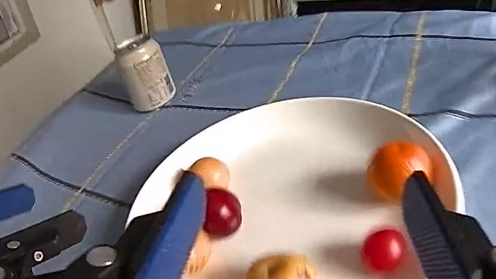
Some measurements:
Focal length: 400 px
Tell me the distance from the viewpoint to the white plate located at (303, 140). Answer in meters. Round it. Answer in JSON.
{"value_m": 0.37}
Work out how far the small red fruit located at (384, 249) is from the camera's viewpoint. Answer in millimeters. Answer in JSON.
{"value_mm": 230}
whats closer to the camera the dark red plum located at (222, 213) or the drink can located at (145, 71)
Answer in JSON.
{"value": "dark red plum"}
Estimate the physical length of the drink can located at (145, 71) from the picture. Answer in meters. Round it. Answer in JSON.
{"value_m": 0.10}
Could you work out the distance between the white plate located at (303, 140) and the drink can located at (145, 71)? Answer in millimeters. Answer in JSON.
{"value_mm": 228}
